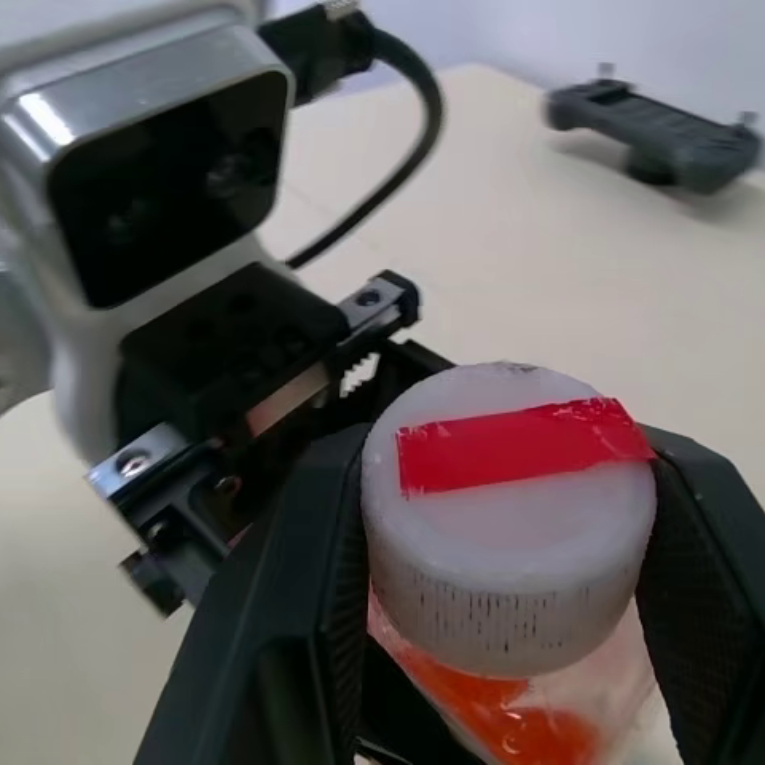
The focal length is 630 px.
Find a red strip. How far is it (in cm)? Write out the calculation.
Location: (450, 455)
Endpoints: (399, 463), (636, 426)
Apparent size = √((636 − 399)² + (463 − 426)²) = 240 px
Actual size ≈ 3.1 cm
Distance = focal length × actual size / apparent size = 630 × 3.1 / 240 = 8.1 cm
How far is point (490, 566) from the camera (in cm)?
7.0
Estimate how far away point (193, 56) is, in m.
0.093
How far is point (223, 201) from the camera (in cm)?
11.4
